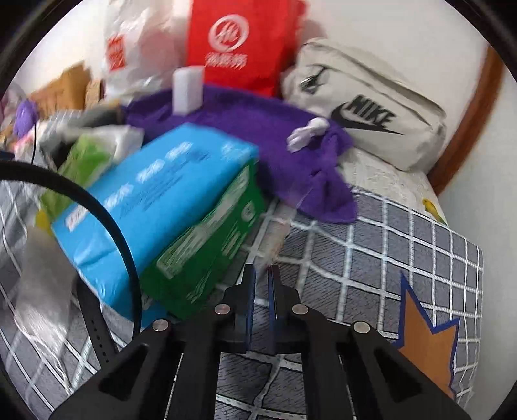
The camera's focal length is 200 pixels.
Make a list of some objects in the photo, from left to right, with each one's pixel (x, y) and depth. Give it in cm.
blue tissue pack: [165, 188]; 10.7 cm
green box: [182, 278]; 10.6 cm
white small box: [187, 84]; 24.7 cm
purple towel: [310, 173]; 19.3 cm
white Nike bag: [385, 117]; 27.0 cm

